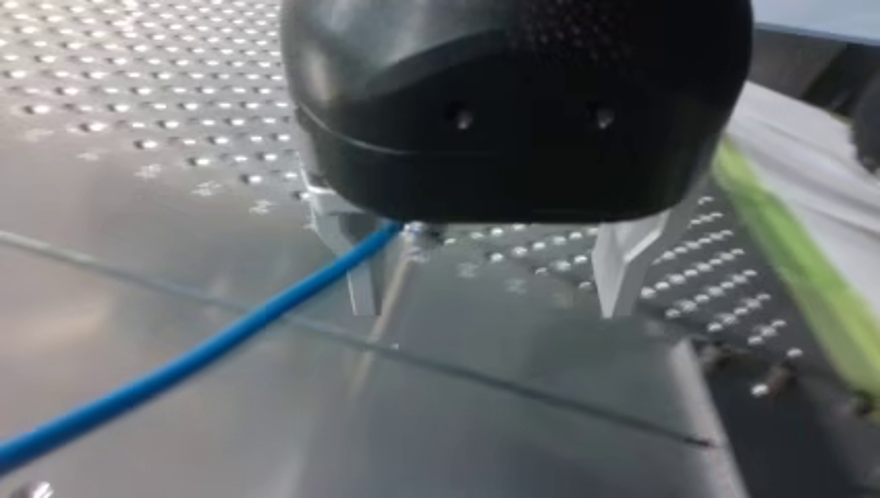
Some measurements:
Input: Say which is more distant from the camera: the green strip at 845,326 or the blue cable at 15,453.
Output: the green strip
